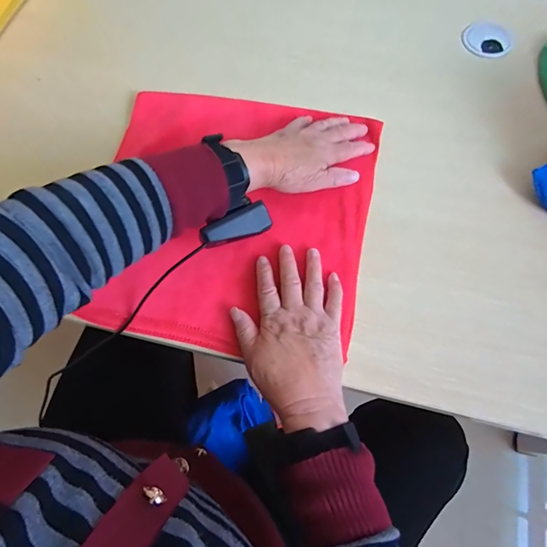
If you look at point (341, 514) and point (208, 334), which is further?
point (208, 334)

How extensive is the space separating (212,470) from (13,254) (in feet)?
0.957

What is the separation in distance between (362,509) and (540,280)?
297mm

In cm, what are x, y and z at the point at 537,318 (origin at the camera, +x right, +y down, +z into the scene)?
(26.8, 4.5, 38.9)

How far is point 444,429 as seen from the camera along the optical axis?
0.517m

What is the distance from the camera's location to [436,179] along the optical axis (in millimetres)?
454

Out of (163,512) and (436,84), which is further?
(436,84)

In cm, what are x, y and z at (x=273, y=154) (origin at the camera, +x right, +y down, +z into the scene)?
(0.0, -11.9, 38.2)

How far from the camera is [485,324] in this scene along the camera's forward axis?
39.2 centimetres

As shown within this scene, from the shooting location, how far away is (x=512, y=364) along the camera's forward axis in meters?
0.375

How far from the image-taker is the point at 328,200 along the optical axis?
43.6cm

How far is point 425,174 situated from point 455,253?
10.3 centimetres

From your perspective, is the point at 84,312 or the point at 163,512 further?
the point at 84,312

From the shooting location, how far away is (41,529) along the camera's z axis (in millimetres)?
187

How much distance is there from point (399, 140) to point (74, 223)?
0.385 metres

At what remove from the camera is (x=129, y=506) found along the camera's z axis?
0.218m

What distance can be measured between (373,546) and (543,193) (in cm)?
39.8

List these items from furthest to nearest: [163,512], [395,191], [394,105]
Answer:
[394,105], [395,191], [163,512]

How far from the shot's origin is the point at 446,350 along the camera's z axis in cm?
38.1

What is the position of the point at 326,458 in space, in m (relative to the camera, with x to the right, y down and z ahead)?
(0.040, 0.140, 0.290)

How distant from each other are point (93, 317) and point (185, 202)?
0.557 ft

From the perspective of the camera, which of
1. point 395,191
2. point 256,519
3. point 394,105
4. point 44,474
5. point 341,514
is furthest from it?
point 394,105

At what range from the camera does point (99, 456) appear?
9.49 inches
